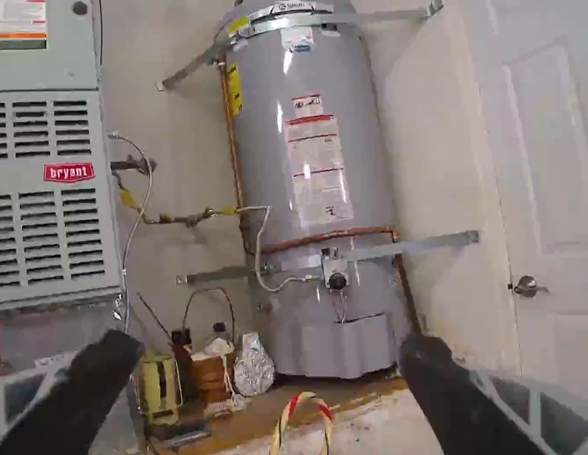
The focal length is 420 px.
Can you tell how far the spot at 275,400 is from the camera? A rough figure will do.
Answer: 1.3m
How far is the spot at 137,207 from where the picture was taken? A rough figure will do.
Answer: 1.6m
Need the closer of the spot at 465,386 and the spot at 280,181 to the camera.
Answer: the spot at 465,386
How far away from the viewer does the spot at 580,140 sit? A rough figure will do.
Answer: 1.2m
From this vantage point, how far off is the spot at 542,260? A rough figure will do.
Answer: 1.3m
